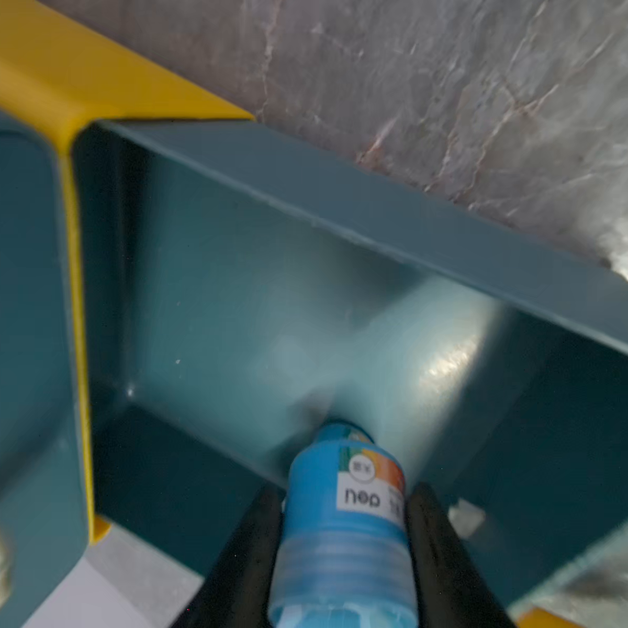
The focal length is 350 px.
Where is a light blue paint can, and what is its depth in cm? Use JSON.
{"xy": [344, 563], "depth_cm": 6.1}
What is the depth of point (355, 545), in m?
0.064
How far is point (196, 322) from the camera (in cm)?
18.4
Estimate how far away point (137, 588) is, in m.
0.408
